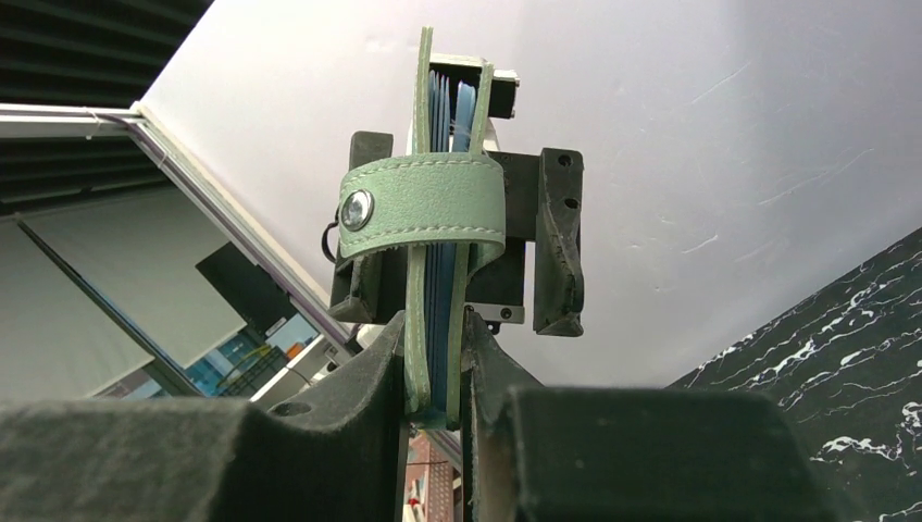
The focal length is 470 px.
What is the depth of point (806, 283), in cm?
71.4
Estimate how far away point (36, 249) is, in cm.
277.2
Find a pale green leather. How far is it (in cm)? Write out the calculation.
Position in the image: (436, 190)
Edge pixels: (420, 154), (423, 242)
Size in the image = √((423 − 420)² + (242 − 154)²) = 88 px
Actual size ≈ 2.1 cm
Depth = focal length × actual size ÷ size in the image = 470 × 2.1 ÷ 88 = 11.2 cm
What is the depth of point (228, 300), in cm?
99.9
